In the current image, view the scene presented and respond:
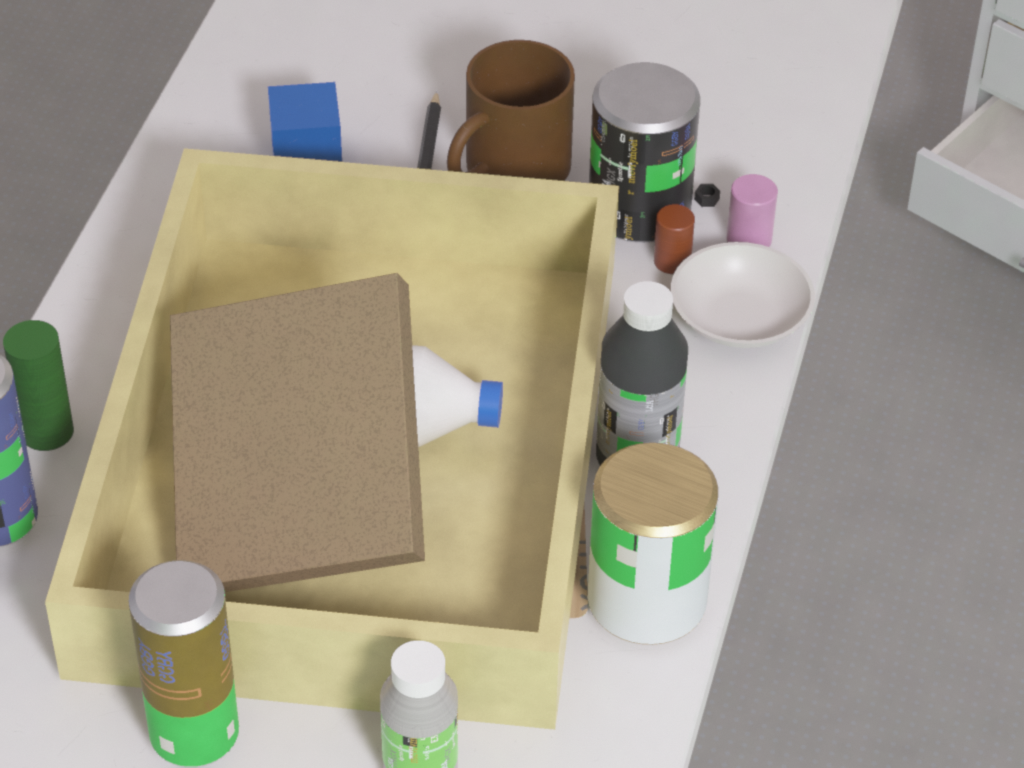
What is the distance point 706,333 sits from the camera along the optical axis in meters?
1.719

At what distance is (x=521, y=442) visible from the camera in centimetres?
167.9

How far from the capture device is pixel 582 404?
5.266ft

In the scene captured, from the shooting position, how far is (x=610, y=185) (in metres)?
1.745

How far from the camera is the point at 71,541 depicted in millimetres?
1524

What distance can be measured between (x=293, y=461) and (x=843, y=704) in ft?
3.898

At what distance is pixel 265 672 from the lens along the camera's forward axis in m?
1.518

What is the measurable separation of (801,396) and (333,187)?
4.115 ft

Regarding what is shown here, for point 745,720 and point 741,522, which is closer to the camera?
point 741,522

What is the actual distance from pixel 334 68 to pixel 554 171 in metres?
0.213

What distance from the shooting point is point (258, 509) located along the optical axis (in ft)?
5.141

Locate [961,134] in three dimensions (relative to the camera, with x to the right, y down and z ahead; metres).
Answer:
(0.515, -0.286, 2.940)

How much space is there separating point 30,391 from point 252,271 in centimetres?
21.6

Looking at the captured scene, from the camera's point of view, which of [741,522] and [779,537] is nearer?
[741,522]

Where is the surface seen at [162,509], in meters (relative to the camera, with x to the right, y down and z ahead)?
(-0.223, 0.080, 1.636)

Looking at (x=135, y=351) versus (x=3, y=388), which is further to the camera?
(x=135, y=351)

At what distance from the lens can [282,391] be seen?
158.7cm
